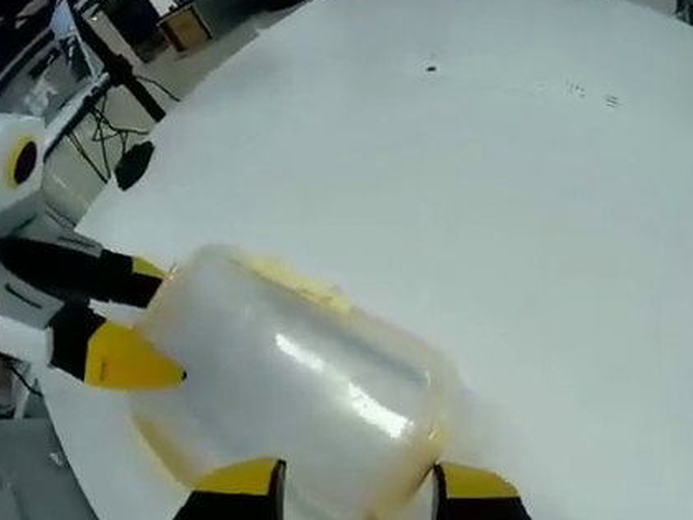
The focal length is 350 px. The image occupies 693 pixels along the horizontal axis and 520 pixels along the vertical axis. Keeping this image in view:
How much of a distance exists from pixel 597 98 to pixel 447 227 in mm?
245

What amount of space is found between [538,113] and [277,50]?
0.49 metres

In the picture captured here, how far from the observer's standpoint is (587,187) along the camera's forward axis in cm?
22.0

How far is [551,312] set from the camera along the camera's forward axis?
0.609ft

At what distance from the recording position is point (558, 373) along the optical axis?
0.544 ft

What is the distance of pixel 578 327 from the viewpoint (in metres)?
0.17

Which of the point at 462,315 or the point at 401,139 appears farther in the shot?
the point at 401,139

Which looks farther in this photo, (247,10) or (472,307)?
(247,10)

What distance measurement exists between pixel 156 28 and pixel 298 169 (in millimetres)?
5510

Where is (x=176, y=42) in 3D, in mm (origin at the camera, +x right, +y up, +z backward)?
(-2273, 2999, -3640)

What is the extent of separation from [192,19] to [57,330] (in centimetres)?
499.5

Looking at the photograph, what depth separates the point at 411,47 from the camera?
0.41 metres

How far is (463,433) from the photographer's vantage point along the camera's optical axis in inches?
6.59

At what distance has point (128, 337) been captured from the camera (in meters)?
0.14

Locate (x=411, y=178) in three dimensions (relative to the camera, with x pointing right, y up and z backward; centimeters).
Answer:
(5.2, 6.8, -27.7)

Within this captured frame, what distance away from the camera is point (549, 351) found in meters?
0.17

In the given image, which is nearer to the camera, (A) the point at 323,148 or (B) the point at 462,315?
(B) the point at 462,315
